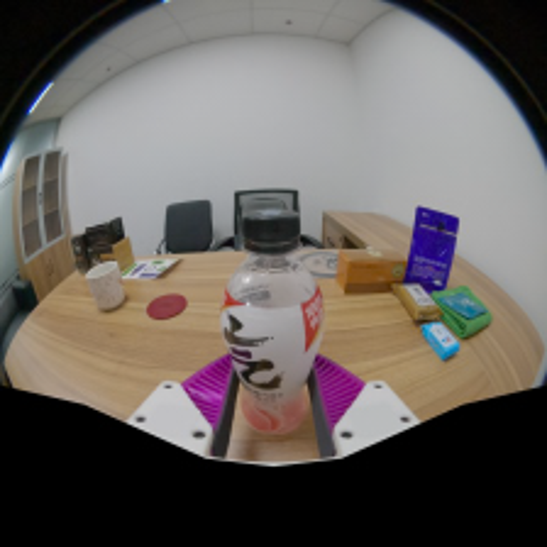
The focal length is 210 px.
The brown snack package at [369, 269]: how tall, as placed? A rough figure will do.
Roughly 8 centimeters
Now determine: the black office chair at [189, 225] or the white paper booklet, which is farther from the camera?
The black office chair
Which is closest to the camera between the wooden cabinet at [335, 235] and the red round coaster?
The red round coaster
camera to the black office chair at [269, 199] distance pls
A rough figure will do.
Roughly 122 centimeters
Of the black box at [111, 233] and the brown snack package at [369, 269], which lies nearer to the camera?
The brown snack package
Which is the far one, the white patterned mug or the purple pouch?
The purple pouch
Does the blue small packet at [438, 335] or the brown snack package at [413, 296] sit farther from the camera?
The brown snack package
